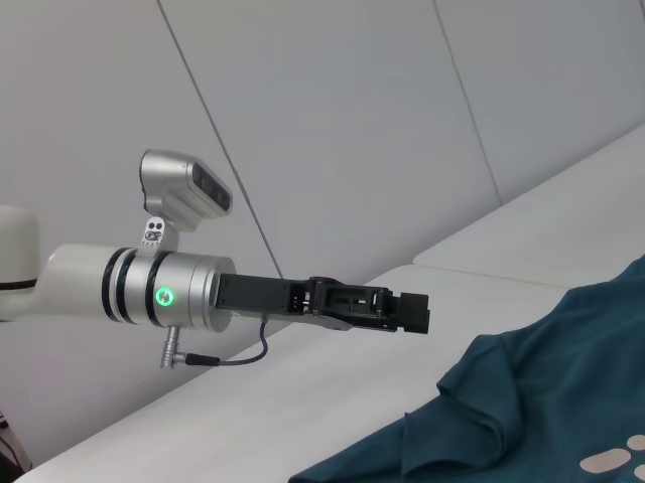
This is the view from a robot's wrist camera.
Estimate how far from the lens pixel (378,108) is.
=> 91.0 centimeters.
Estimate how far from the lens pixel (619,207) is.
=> 76.7 centimeters.
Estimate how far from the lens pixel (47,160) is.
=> 75.9 centimeters.
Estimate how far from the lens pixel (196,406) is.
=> 71.9 centimeters.
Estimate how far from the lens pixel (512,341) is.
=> 52.2 centimeters.
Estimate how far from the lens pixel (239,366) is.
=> 78.2 centimeters.
